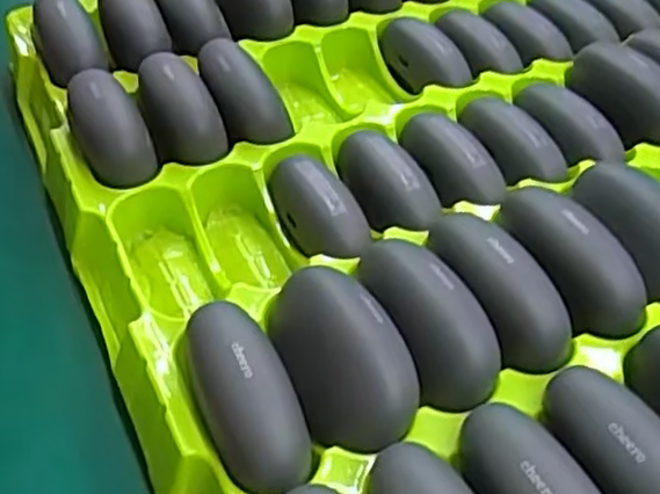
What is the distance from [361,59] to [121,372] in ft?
0.70

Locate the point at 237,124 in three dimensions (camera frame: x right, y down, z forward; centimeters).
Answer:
(-3.9, -5.1, 34.6)

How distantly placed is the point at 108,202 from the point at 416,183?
4.78 inches

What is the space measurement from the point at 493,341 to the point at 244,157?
139mm

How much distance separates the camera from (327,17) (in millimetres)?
409

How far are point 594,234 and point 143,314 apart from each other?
15.5 cm

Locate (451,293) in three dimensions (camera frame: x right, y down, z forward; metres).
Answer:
(0.039, 0.015, 0.260)

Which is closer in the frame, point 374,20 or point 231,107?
point 231,107

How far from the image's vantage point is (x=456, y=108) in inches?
14.45

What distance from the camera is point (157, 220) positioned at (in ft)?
1.10

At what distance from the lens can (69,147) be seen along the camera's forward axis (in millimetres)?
343

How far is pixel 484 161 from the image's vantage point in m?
0.33

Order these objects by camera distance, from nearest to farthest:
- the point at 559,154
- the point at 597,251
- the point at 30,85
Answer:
the point at 597,251 < the point at 559,154 < the point at 30,85

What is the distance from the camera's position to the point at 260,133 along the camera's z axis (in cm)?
34.7

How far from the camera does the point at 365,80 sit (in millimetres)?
420

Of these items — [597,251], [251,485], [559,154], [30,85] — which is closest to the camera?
[251,485]

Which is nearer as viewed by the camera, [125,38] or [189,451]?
[189,451]

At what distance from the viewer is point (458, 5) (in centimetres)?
43.1

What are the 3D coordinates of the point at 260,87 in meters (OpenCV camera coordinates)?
(-0.029, -0.067, 0.350)

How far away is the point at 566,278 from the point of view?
0.27 m

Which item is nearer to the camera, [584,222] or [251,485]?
[251,485]

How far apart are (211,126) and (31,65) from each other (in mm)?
102

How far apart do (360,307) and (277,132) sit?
0.385ft
